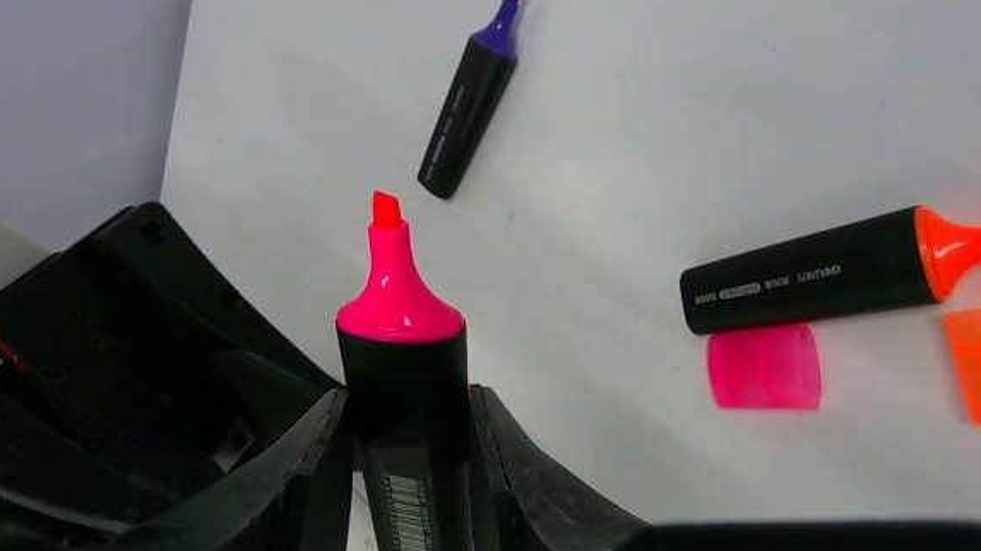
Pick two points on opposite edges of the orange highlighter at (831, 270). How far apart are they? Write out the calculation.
Actual size: about 2.4 cm
Opposite edges: (826, 232), (838, 315)
Size in pixels = sqrt((838 - 826)^2 + (315 - 232)^2) = 84 px
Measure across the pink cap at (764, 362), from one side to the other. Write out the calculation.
Actual size: about 2.5 cm
Opposite edges: (764, 329), (764, 408)
Size in pixels = 408 - 329 = 79 px
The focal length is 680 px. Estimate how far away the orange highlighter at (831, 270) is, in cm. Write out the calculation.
Distance from the camera = focal length * actual size / size in pixels = 680 * 2.4 / 84 = 19.4 cm
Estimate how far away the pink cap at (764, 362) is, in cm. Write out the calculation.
Distance from the camera = focal length * actual size / size in pixels = 680 * 2.5 / 79 = 21.5 cm
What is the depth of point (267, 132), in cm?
47.5
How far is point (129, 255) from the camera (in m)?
0.203
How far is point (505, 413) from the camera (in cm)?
12.5
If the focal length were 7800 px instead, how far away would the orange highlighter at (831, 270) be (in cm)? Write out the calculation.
Distance from the camera = focal length * actual size / size in pixels = 7800 * 2.4 / 84 = 222.9 cm
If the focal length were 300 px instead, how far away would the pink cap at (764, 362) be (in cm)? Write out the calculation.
Distance from the camera = focal length * actual size / size in pixels = 300 * 2.5 / 79 = 9.5 cm
